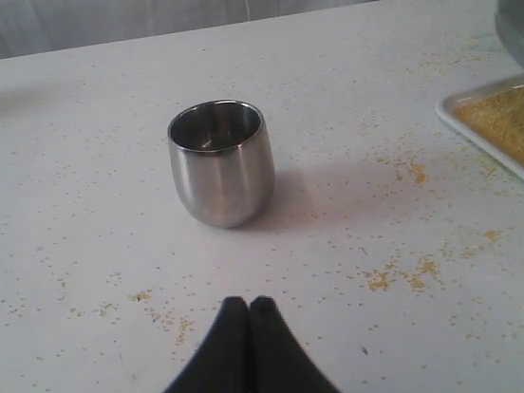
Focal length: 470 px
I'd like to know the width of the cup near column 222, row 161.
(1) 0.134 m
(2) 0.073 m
(2) 0.073 m
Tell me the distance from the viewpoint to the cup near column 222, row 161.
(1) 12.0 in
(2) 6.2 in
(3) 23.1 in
(1) 12.0 in
